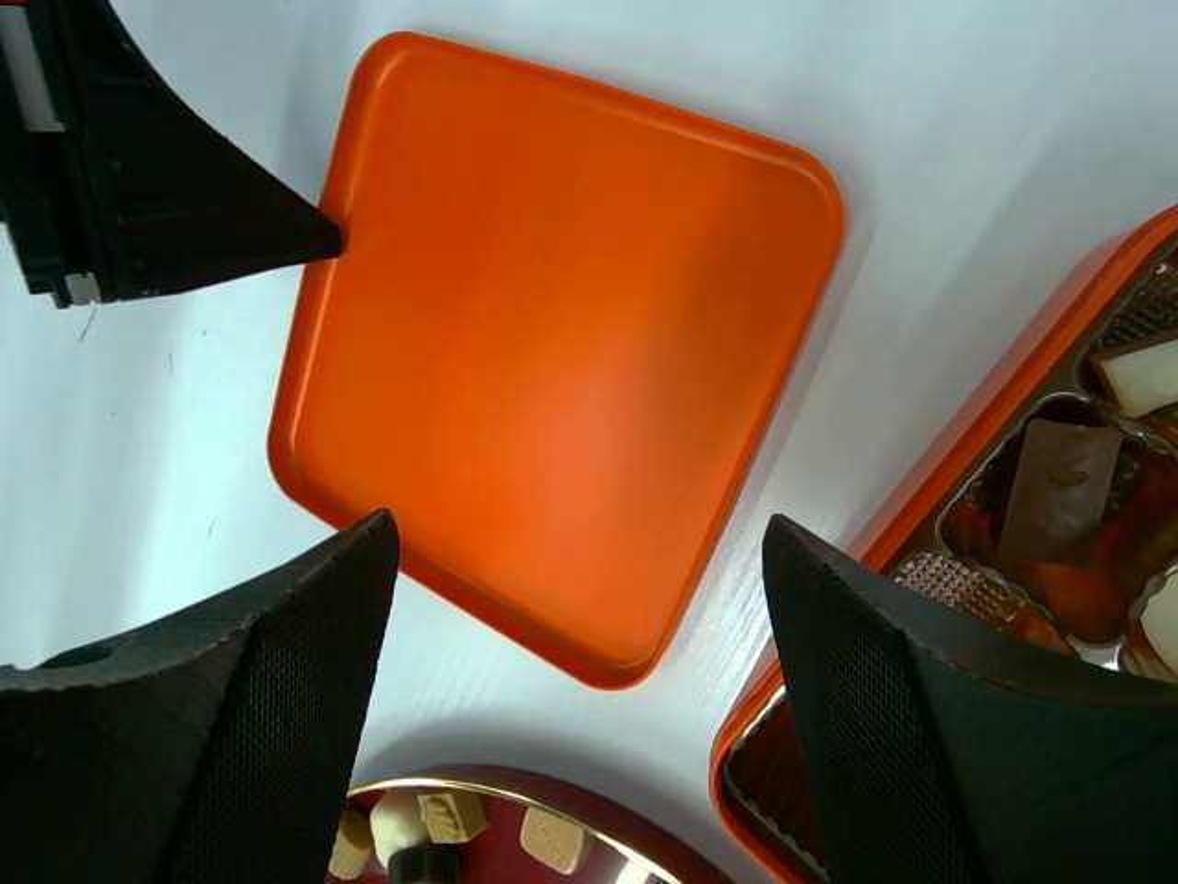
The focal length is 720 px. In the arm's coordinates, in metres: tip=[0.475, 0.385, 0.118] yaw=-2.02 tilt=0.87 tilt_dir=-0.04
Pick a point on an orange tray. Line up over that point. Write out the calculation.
Orange tray: at (542, 350)
Where the gripper would land: (705, 474)
Offset right in the picture: about -0.059 m
Offset up in the picture: about 0.039 m
Picture right, in the arm's axes = (cos(yaw), sin(yaw)) = (cos(-2.02), sin(-2.02)) = (-0.434, -0.901)
Picture up, in the arm's axes = (-sin(yaw), cos(yaw)) = (0.901, -0.434)
Move = offset right * picture right + offset up * picture up = -0.059 * (-0.434, -0.901) + 0.039 * (0.901, -0.434) = (0.061, 0.036) m
New position = tip + move = (0.475, 0.385) + (0.061, 0.036) = (0.536, 0.421) m
Length of the move = sqrt(0.061^2 + 0.036^2) = 0.071 m
Already lined up (within 0.02 m)? 0.071 >= 0.02, so no
